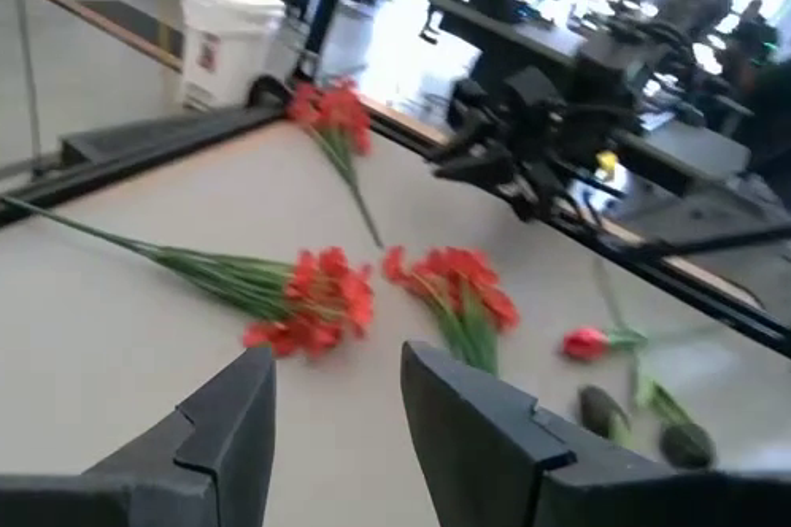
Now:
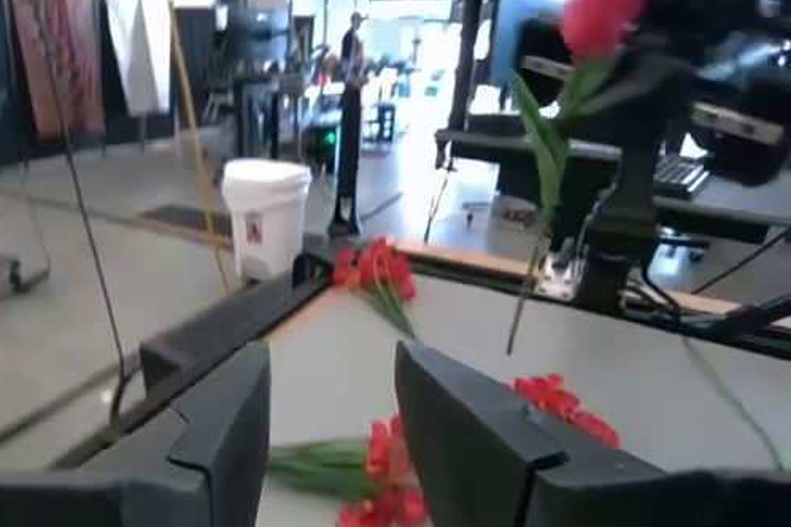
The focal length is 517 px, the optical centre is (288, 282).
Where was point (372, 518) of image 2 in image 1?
[281, 337]
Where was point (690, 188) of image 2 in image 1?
[648, 126]
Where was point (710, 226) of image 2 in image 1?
[650, 168]
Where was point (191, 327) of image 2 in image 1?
[121, 133]
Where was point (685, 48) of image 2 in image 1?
out of view
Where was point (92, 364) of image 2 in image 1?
[2, 153]
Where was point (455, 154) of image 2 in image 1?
[443, 27]
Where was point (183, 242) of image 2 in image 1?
[126, 47]
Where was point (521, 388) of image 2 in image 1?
[450, 256]
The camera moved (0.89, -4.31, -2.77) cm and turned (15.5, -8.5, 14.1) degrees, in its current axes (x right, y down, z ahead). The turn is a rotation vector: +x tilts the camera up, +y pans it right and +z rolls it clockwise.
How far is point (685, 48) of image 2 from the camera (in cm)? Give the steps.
In image 1: out of view, so can't triangulate
Depth by eye ≈ 31.4 cm
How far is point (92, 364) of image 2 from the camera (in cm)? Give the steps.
In image 1: (2, 153)
Lens distortion: small
With the camera's turn undone = (2, 153) rotated by (-15.5, 8.5, -14.1) degrees = (94, 356)
Disparity in y = 356 - 364 = -8 px, too small to triangulate
Depth by eye ≈ 212.4 cm
